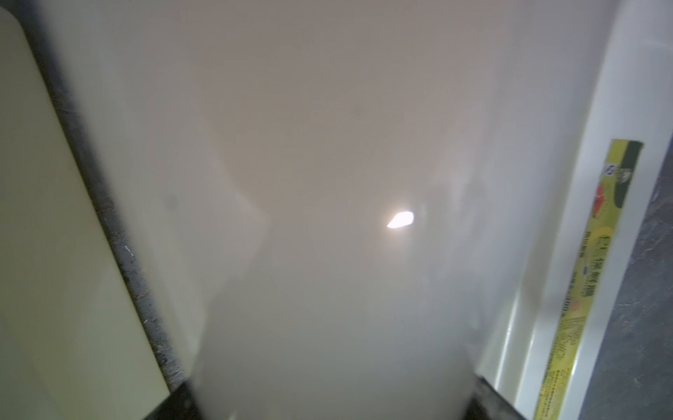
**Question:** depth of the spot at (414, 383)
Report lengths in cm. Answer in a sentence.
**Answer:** Seen from the camera, the spot at (414, 383) lies at a depth of 6.5 cm.

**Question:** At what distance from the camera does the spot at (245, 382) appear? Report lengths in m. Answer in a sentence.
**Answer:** In this image, the depth of the spot at (245, 382) is roughly 0.067 m.

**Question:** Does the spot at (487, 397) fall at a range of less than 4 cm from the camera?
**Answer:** nope

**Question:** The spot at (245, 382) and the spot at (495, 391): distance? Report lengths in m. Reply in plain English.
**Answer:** Straight-line distance, the spot at (245, 382) to the spot at (495, 391): 0.069 m.

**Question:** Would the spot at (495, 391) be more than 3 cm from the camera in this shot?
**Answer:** yep

